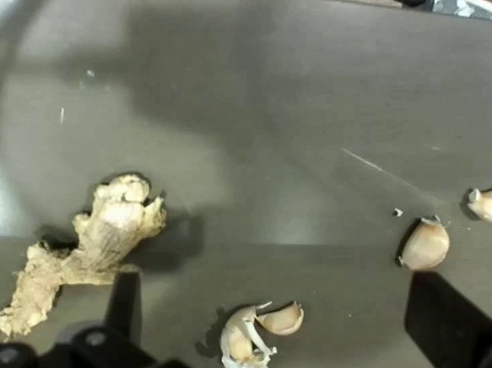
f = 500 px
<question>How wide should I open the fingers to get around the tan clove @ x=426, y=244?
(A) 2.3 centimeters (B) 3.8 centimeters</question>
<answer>(A)</answer>
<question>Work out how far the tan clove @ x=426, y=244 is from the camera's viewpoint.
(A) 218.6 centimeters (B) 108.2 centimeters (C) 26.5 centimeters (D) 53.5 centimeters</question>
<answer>(C)</answer>
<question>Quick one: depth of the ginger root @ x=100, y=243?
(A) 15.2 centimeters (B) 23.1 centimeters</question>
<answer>(B)</answer>
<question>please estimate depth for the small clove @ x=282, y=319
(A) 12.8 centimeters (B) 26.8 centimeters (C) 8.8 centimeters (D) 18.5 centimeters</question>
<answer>(B)</answer>
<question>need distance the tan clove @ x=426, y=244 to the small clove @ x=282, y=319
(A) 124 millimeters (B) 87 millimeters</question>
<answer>(B)</answer>
